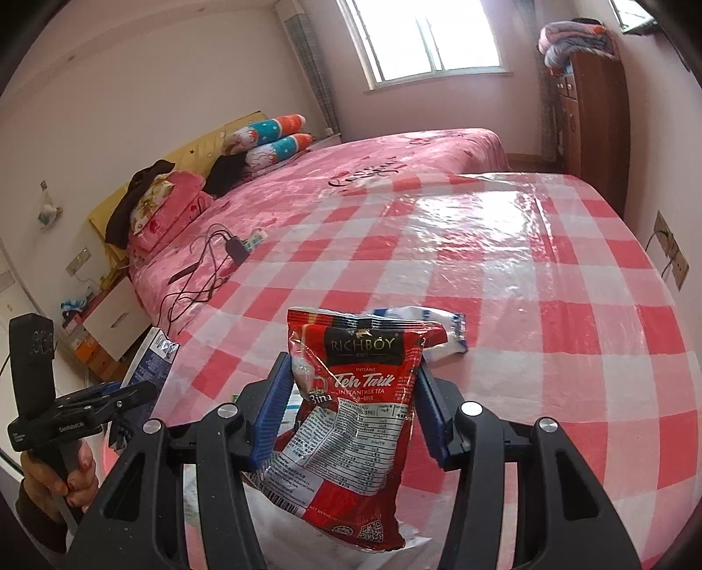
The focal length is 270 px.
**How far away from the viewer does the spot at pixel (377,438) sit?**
90 mm

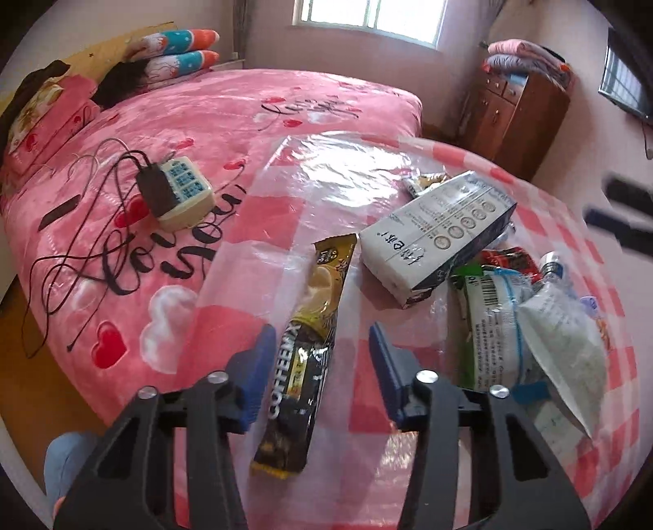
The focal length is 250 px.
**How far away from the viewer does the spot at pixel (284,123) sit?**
547 mm

